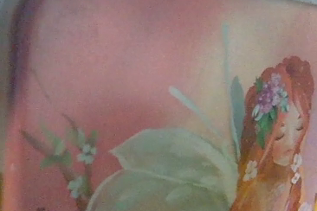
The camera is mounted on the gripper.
Image-frame vertical shift to point the jaws at the lid @ 152,93	Up.
